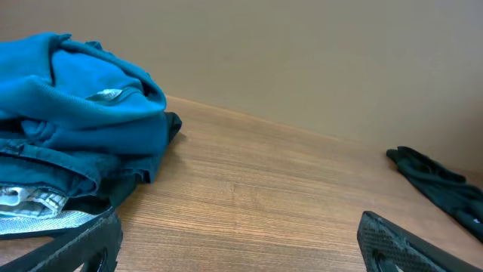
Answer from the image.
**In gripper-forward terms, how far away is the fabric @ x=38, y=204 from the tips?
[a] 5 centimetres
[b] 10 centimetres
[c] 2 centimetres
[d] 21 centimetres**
b

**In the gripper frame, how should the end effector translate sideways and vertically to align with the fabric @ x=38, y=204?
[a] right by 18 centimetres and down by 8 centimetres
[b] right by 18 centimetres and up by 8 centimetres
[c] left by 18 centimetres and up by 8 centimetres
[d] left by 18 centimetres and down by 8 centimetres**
d

